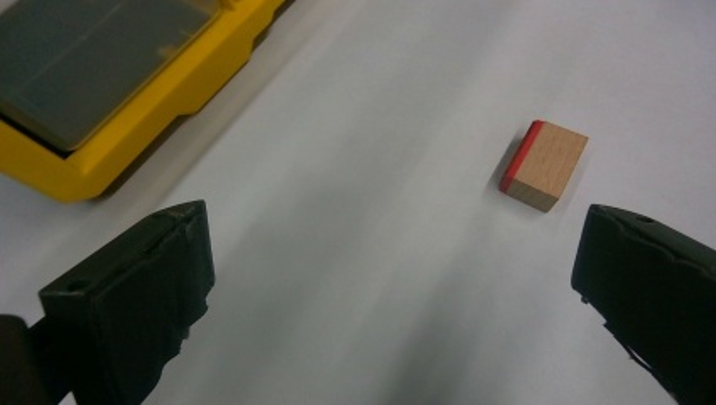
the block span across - 24 mm
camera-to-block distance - 158 mm
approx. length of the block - 38 mm
